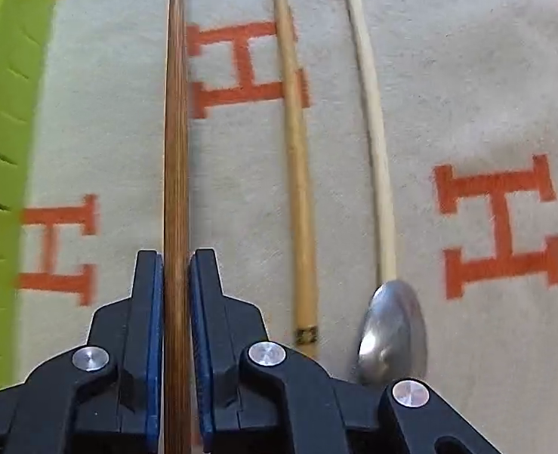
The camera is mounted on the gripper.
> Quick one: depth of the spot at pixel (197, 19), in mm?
182mm
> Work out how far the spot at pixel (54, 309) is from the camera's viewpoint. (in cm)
17.2cm
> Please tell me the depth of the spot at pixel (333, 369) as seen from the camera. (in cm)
15.3cm
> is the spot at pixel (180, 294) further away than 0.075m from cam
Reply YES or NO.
YES
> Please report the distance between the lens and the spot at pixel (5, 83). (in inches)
6.3in
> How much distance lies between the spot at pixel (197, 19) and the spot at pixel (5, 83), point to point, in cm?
8.8cm
